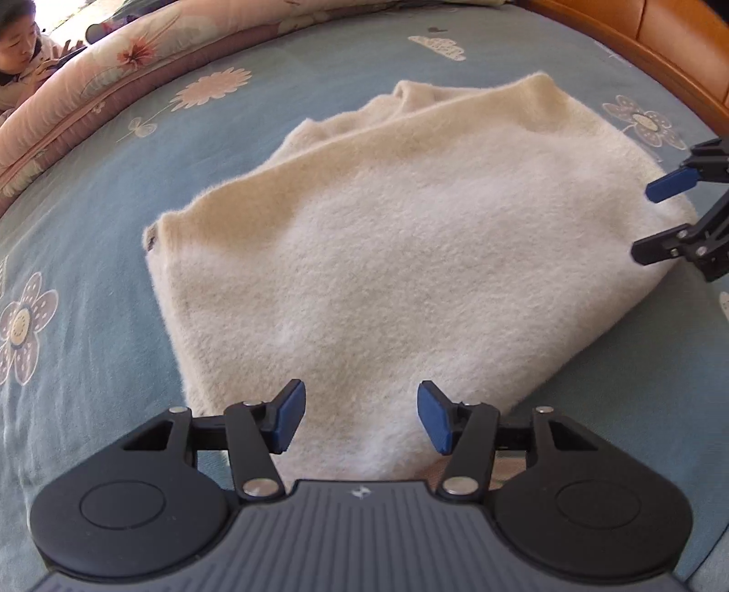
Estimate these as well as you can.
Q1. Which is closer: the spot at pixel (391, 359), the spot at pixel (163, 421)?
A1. The spot at pixel (163, 421)

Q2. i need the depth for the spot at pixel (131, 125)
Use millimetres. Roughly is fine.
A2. Roughly 432 millimeters

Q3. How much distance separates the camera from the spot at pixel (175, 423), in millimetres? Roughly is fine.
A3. Roughly 82 millimeters

